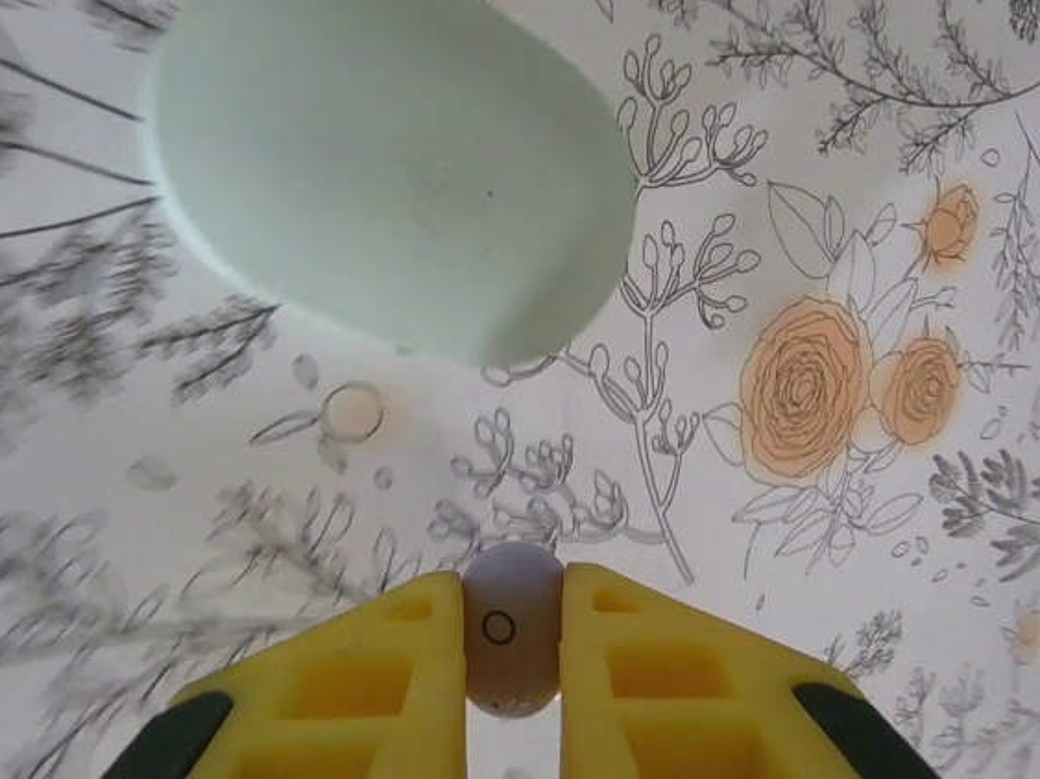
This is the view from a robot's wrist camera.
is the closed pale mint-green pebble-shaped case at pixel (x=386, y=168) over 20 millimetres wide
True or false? true
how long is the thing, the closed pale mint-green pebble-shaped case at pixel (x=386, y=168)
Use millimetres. approximately 57 millimetres
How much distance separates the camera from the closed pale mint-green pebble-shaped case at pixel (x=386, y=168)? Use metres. approximately 0.076 metres
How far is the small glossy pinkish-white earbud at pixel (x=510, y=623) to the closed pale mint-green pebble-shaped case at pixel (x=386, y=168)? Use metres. approximately 0.054 metres
